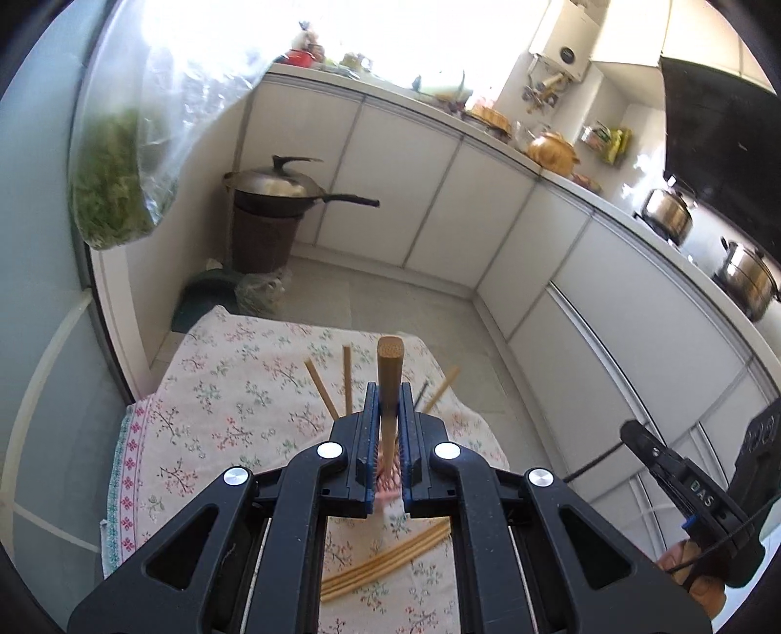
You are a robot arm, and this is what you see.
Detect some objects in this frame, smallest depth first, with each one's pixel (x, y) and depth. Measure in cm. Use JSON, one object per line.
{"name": "frying pan with lid", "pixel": [276, 190], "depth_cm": 77.6}
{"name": "clear plastic bag", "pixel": [258, 295], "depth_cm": 78.8}
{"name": "green dustpan", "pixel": [207, 289], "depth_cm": 81.4}
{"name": "brown bucket", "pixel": [261, 244], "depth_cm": 89.5}
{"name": "brass pot", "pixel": [550, 150], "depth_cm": 99.8}

